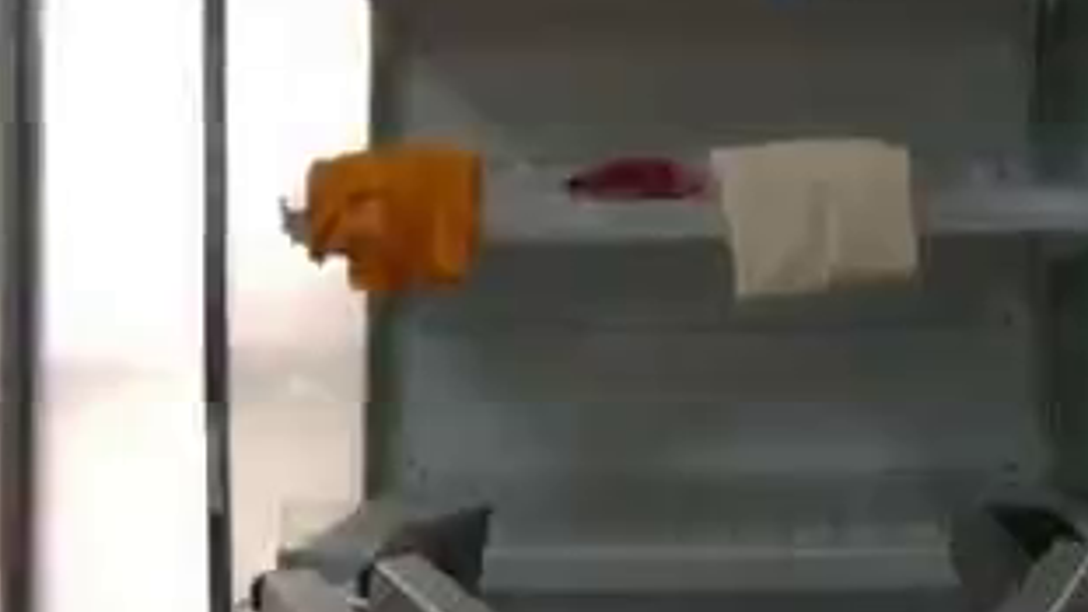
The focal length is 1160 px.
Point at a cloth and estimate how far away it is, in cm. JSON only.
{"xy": [816, 197], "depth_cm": 118.5}
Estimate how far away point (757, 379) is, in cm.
154.9
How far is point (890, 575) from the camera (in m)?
1.167
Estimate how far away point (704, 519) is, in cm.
131.6
